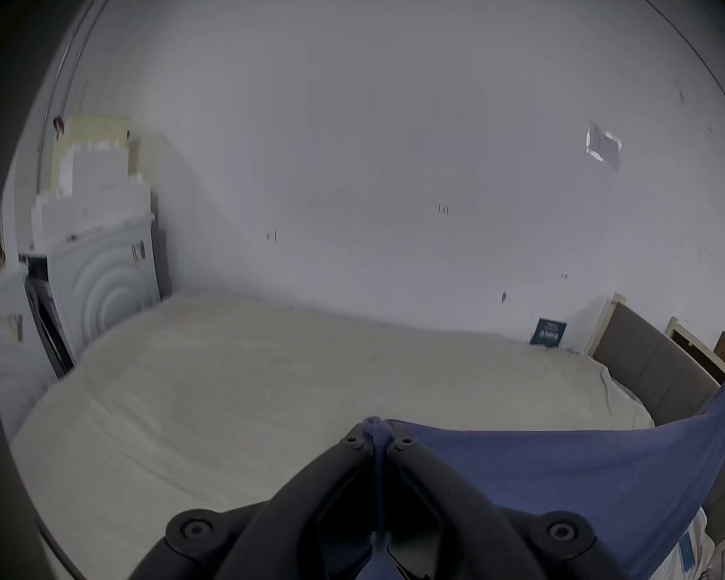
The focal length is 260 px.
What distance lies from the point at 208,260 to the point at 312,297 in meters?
0.54

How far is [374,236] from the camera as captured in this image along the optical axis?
961 millimetres

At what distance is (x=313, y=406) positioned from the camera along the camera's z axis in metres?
0.56

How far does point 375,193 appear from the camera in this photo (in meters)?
0.91

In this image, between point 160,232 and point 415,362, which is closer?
point 415,362

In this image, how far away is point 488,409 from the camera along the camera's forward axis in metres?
0.60

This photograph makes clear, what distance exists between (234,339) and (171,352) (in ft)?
0.69

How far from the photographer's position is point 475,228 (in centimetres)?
90.1

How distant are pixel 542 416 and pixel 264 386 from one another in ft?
2.55

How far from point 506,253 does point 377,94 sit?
30.66 inches

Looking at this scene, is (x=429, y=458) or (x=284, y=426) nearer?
(x=429, y=458)

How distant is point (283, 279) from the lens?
1065mm

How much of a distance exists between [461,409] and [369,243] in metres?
0.66

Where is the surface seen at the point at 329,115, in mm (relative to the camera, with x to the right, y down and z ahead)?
(-130, -644, 817)

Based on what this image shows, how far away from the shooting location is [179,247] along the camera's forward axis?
1.07m

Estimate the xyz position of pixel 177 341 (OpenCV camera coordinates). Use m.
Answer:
(-0.592, 0.147, 0.679)

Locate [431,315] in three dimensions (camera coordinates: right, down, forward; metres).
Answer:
(0.284, 0.102, 1.038)

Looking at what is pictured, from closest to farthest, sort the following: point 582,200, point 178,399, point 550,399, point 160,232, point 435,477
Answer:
point 435,477 → point 178,399 → point 550,399 → point 582,200 → point 160,232

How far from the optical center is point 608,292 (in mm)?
882

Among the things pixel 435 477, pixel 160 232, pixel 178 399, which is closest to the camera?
pixel 435 477

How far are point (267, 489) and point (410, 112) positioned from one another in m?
1.13

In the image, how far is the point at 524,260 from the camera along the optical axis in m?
0.91

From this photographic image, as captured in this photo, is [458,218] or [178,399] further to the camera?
[458,218]
